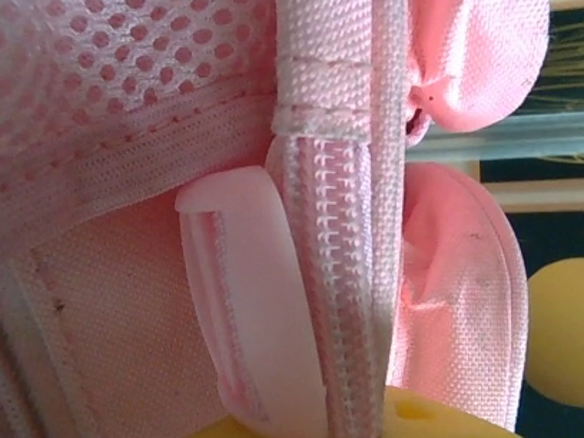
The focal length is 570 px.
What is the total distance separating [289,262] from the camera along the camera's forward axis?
6.6cm

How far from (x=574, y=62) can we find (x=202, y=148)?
63.1 cm

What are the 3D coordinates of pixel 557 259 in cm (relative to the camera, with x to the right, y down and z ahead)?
(33.3, 5.1, 68.9)

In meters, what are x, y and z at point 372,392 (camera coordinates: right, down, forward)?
(0.010, 0.021, 0.069)

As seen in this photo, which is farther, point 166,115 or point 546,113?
point 546,113

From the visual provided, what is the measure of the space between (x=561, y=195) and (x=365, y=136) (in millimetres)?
727

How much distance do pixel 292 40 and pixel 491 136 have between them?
28.85 inches

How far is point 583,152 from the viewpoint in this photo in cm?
71.0

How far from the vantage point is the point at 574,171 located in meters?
0.712

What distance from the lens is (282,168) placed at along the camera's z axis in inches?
2.65

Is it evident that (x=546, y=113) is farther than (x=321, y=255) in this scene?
Yes

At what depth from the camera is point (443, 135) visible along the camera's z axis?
76.1 cm

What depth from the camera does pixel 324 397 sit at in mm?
67

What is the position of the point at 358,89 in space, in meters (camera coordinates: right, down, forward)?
(0.008, -0.016, 0.067)

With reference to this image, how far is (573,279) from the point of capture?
2.219 ft

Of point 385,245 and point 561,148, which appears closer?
point 385,245

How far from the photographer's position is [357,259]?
0.067m

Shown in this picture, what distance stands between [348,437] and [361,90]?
0.138ft

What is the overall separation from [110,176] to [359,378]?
0.143 ft

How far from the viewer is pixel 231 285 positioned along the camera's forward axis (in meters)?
0.068

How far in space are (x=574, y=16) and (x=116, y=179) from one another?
57.2cm
